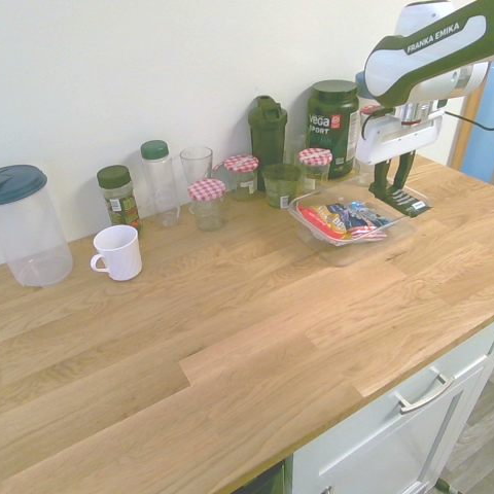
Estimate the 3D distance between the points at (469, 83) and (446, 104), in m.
0.158
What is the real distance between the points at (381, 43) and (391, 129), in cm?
17.6
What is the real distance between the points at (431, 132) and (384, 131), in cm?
13.8
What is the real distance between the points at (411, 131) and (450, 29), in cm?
29.8
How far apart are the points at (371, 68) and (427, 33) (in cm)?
10.2
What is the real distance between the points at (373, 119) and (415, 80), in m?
0.169
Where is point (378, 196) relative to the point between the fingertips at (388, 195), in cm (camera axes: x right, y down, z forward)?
-2.7, 0.4, -1.4
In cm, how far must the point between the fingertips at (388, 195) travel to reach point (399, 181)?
3.4
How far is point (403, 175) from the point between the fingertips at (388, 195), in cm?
4.9
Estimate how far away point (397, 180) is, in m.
0.839
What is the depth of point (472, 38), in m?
0.451
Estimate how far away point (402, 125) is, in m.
0.728
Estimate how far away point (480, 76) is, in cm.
58.6
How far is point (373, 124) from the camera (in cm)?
71.1
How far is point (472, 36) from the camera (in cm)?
45.0
